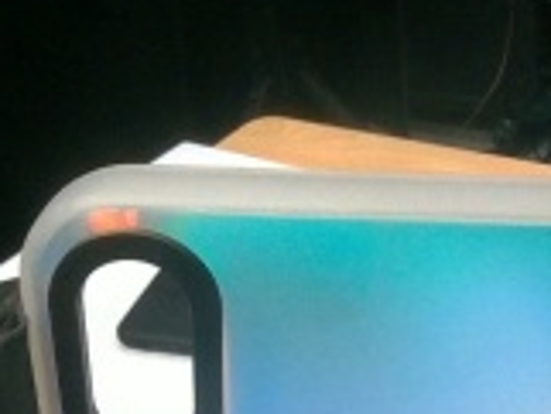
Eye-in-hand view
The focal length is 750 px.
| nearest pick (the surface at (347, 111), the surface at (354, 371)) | The surface at (354, 371). |
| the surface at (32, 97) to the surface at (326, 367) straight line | 1.22 m. |
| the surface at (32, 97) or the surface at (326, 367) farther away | The surface at (32, 97). |
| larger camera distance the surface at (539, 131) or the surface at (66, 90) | The surface at (539, 131). |
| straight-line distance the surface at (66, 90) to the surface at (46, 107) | 0.05 m. |
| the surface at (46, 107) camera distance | 1.24 m. |
